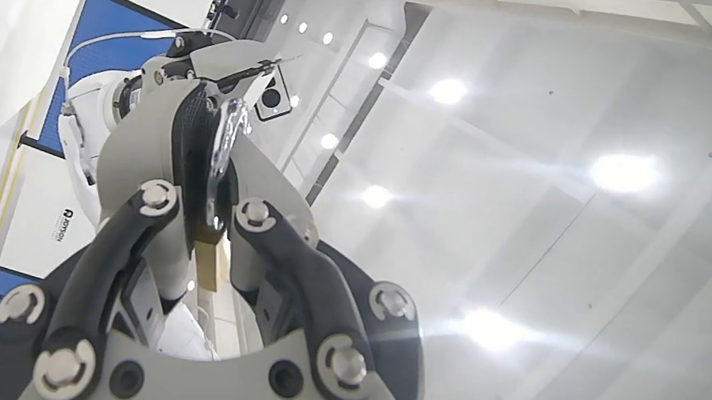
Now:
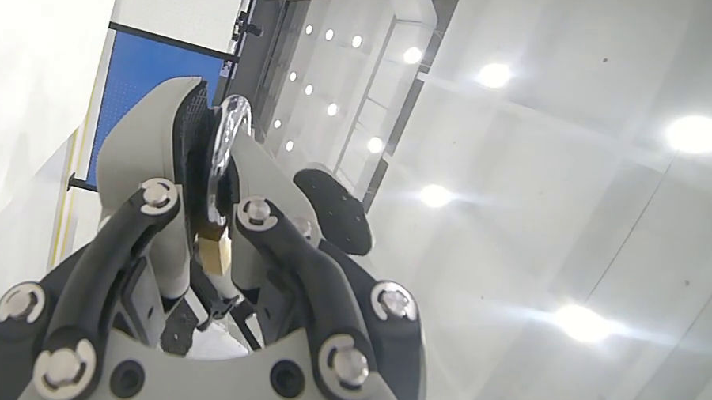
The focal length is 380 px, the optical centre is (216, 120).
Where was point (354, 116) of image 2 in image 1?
[314, 111]
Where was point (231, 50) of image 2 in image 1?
[204, 28]
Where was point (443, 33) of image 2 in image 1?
[409, 44]
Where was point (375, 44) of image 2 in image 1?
[344, 44]
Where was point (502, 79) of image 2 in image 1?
[455, 96]
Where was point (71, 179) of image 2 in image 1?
[22, 137]
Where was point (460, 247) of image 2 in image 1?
[391, 246]
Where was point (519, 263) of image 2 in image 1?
[442, 267]
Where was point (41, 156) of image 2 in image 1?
out of view
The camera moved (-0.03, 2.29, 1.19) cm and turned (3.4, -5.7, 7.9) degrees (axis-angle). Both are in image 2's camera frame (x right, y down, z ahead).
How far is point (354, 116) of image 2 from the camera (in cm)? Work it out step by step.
In image 1: (314, 111)
Lens distortion: small
Corrected for the turn = (314, 111) rotated by (-3.4, 5.7, -7.9) degrees = (355, 117)
Parallax in x = 355 - 354 = 1 px, too small to triangulate
Depth ~ 925.1 cm
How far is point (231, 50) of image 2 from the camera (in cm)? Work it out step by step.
In image 1: (204, 28)
Lens distortion: small
Corrected for the turn = (204, 28) rotated by (-3.4, 5.7, -7.9) degrees = (231, 51)
Parallax in y = 51 - 50 = 1 px, too small to triangulate
Depth ~ 332.7 cm
